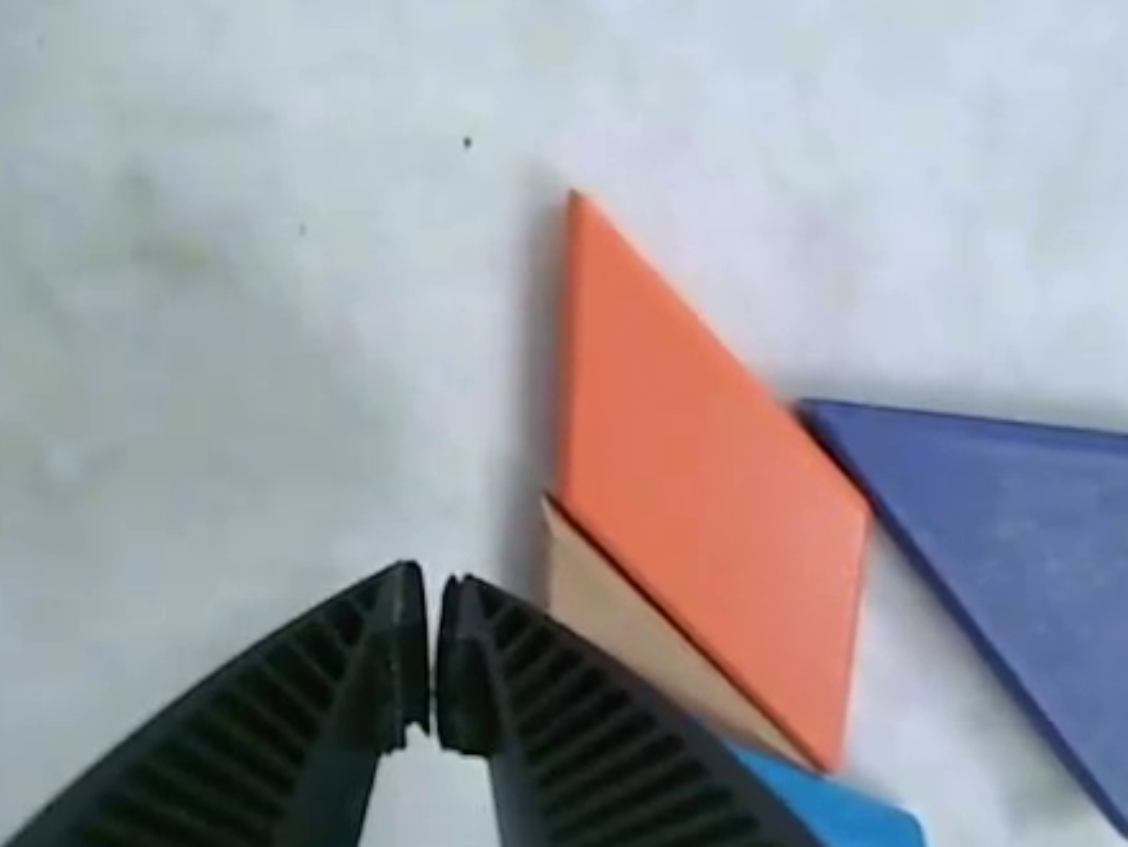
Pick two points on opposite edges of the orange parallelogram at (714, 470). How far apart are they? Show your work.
Physical size ≈ 2.6 cm
Opposite edges: (614, 564), (782, 407)
Size in pixels = √((782 - 614)² + (564 - 407)²) = 230 px
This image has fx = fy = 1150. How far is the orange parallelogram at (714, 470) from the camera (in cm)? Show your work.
Depth = focal length × physical size / size in pixels = 1150 × 2.6 / 230 = 13.0 cm
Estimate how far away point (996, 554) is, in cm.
12.9
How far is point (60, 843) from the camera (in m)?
0.09
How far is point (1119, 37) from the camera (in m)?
0.12
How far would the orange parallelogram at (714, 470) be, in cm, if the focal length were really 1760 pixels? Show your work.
Depth = focal length × physical size / size in pixels = 1760 × 2.6 / 230 = 19.9 cm
